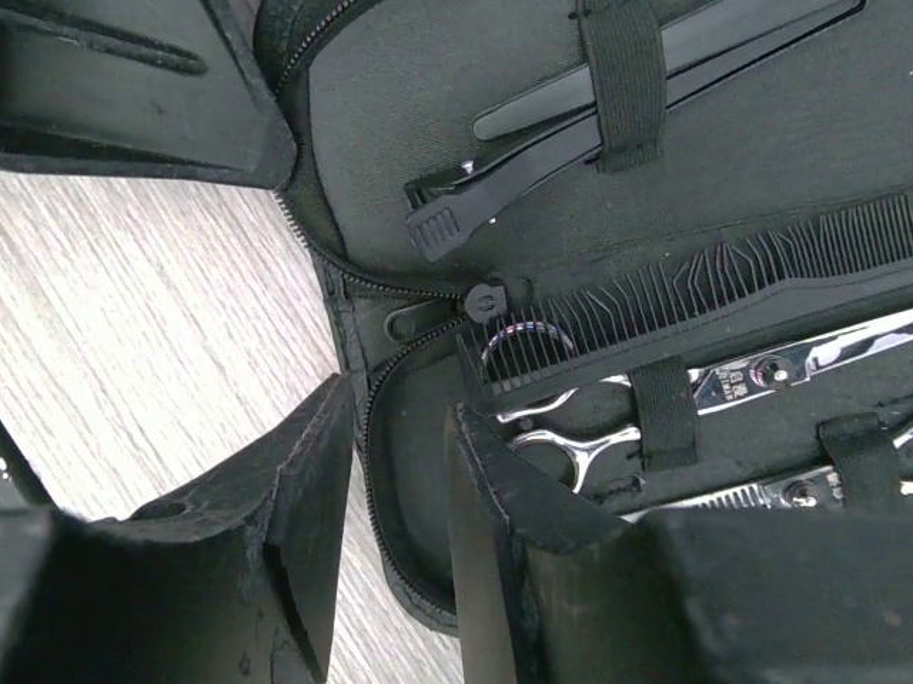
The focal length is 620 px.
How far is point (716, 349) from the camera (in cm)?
16.4
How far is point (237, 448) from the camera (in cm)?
19.2
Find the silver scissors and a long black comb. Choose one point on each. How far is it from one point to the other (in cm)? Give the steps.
Silver scissors: at (738, 381), depth ≈ 16.5 cm
Long black comb: at (902, 241), depth ≈ 15.7 cm
Offset across the image ≈ 5.2 cm
Depth offset = 16.5 - 15.7 = 0.8 cm
Straight-line distance = sqrt(offset across the image^2 + depth offset^2) = sqrt(5.2^2 + 0.8^2) = 5.3 cm
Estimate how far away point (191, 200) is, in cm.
18.2
